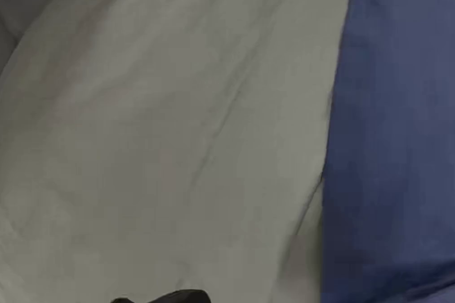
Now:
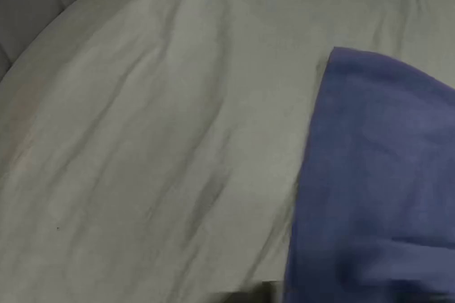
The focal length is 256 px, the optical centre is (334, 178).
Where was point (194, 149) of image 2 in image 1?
out of view
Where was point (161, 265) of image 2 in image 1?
[281, 7]
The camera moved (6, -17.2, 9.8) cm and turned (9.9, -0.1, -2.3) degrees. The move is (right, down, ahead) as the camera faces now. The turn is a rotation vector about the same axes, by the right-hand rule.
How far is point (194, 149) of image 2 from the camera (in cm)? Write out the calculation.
Match in image 1: out of view, so can't triangulate
Depth ~ 15.9 cm
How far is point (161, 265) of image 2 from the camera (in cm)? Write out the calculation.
Match in image 1: (281, 7)
Lens distortion: too large to triangulate
Depth ~ 12.3 cm
